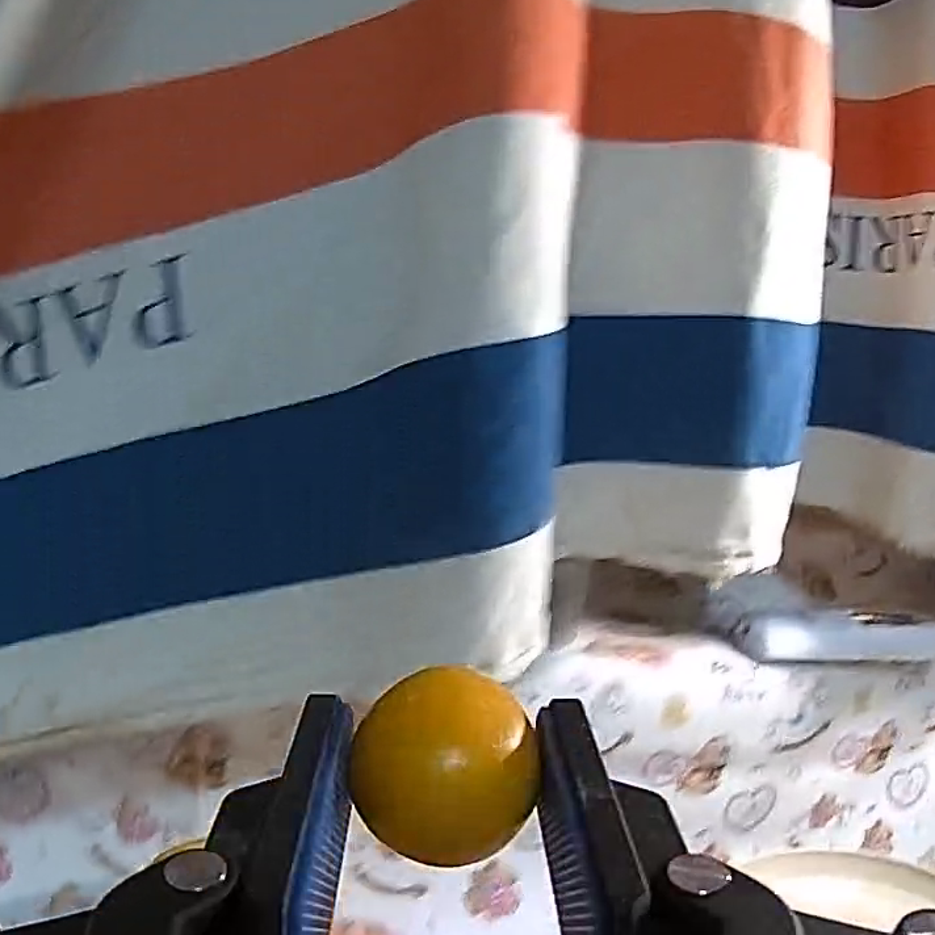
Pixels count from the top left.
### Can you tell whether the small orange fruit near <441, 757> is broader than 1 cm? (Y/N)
Y

